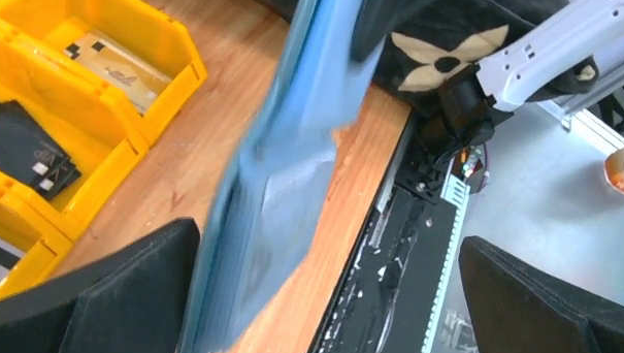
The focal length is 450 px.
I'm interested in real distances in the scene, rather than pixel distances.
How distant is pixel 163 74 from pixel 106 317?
487mm

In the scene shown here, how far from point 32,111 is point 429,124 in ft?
1.58

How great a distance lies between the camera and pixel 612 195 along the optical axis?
80.6 centimetres

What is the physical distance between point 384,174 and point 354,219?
0.296 feet

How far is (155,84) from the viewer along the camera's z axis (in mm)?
524

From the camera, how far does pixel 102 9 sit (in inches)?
19.72

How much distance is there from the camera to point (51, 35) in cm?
50.6

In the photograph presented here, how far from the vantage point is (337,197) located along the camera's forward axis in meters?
0.57

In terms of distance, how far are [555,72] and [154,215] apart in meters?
0.46

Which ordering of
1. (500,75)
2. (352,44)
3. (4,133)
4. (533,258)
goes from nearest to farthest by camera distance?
(352,44), (4,133), (500,75), (533,258)

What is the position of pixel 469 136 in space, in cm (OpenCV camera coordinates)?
(20.5, -5.1, 56.9)

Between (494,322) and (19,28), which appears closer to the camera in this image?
(494,322)

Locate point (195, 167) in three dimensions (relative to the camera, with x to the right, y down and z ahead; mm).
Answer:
(-131, -10, 509)

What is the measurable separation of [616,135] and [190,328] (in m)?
1.03

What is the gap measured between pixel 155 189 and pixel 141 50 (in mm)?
169

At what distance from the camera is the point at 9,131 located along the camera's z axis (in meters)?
0.44

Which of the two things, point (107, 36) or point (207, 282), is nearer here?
point (207, 282)

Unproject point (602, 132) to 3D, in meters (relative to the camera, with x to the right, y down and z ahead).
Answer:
(0.595, -0.090, 0.880)

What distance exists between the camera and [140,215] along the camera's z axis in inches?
18.24

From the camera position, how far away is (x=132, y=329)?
0.10 metres

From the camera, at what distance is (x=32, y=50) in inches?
16.17

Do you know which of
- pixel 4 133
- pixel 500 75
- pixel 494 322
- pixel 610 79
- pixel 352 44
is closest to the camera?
pixel 494 322

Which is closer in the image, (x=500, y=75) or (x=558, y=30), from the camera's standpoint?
(x=558, y=30)
